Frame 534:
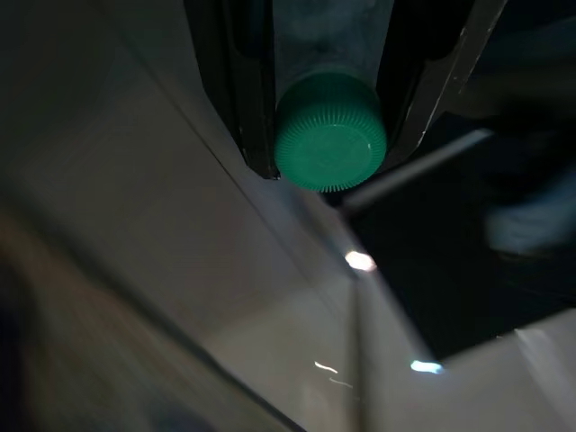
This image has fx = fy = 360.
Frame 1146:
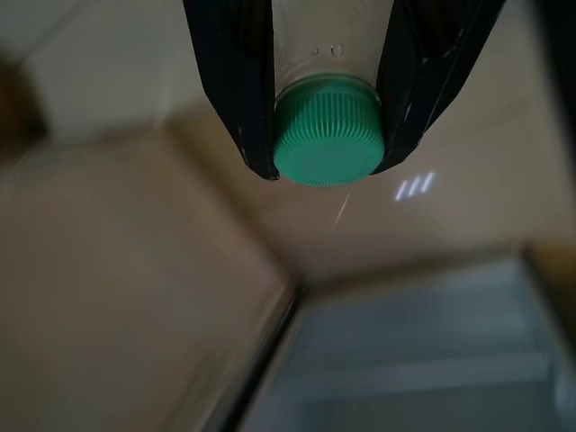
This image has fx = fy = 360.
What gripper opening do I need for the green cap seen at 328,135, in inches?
Maybe 1.0in.
